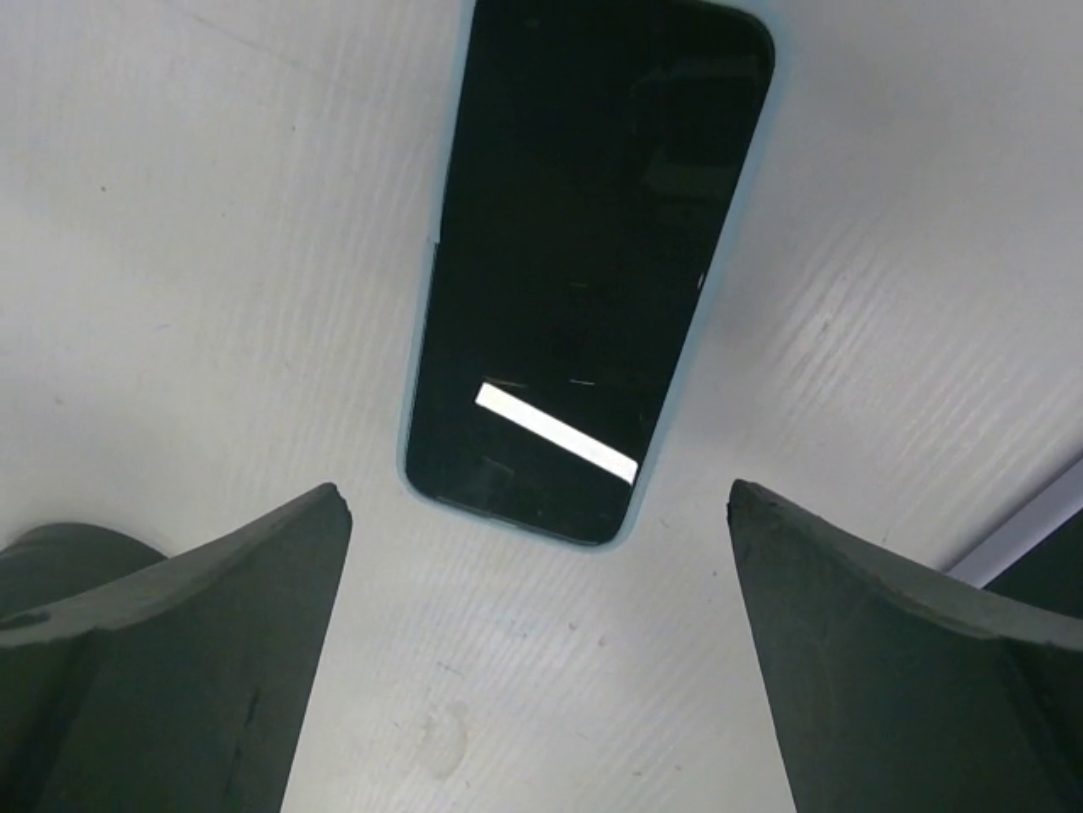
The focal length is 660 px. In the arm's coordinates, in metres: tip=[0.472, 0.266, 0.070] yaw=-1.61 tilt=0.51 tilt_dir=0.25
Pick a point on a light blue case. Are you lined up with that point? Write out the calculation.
Light blue case: pixel (417, 371)
Where the gripper would land: (565, 414)
Error right in the image ≈ -0.045 m
Error up in the image ≈ 0.010 m
Image right, in the arm's axes = (cos(yaw), sin(yaw)) = (cos(-1.61), sin(-1.61)) = (-0.039, -0.999)
Image up, in the arm's axes = (-sin(yaw), cos(yaw)) = (0.999, -0.039)
Move = error right × image right + error up × image up = -0.045 × (-0.039, -0.999) + 0.010 × (0.999, -0.039) = (0.012, 0.045) m
Goal = tip + move = (0.472, 0.266) + (0.012, 0.045) = (0.484, 0.311) m
Distance to move = √(0.012² + 0.045²) = 0.047 m
Lined up (within 0.02 m)? 0.047 ≥ 0.02, so no
